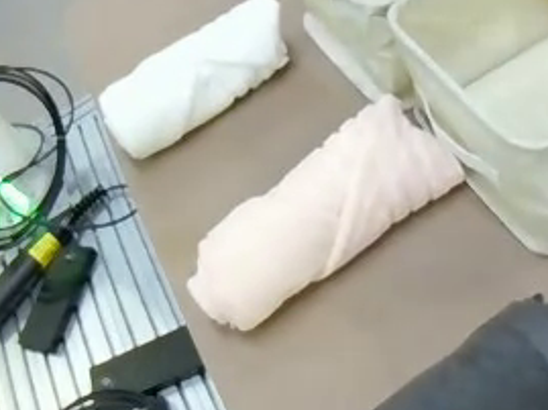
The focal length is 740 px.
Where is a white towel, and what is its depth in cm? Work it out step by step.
Pixel: (221, 62)
Edge pixels: (112, 131), (278, 23)
Size in the image = √((278 − 112)² + (131 − 23)²) = 198 px
True size ≈ 20.7 cm
Depth = focal length × true size ÷ size in the image = 740 × 20.7 ÷ 198 = 77.4 cm
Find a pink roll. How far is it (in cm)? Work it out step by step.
Pixel: (379, 168)
Edge pixels: (195, 299), (427, 134)
Size in the image = √((427 − 195)² + (299 − 134)²) = 285 px
True size ≈ 23.9 cm
Depth = focal length × true size ÷ size in the image = 740 × 23.9 ÷ 285 = 62.1 cm
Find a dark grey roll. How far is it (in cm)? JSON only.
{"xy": [516, 378], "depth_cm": 46.3}
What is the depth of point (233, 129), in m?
0.77
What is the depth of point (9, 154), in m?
0.95
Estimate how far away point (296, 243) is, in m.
0.59
